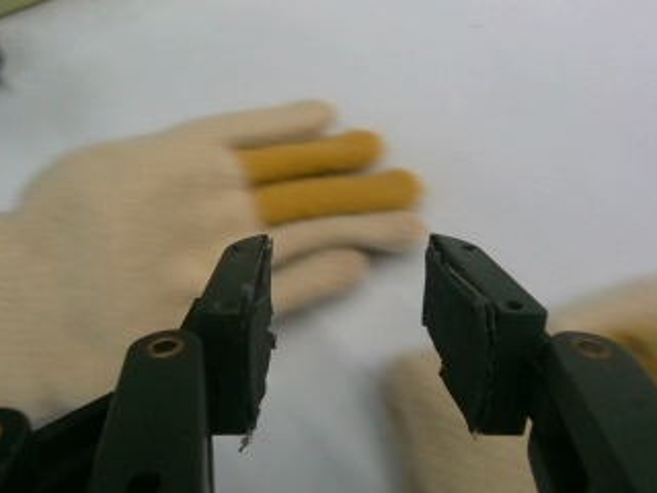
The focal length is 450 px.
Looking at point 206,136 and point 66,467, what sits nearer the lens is point 66,467.
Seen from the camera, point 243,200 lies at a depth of 17.5 centimetres.
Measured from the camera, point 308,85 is 22.7 centimetres away.
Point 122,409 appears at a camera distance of 5.6 centimetres.
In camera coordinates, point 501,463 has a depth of 11.6 centimetres.
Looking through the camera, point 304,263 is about 16.6 centimetres away.
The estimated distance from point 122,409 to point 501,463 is 10.0 centimetres.
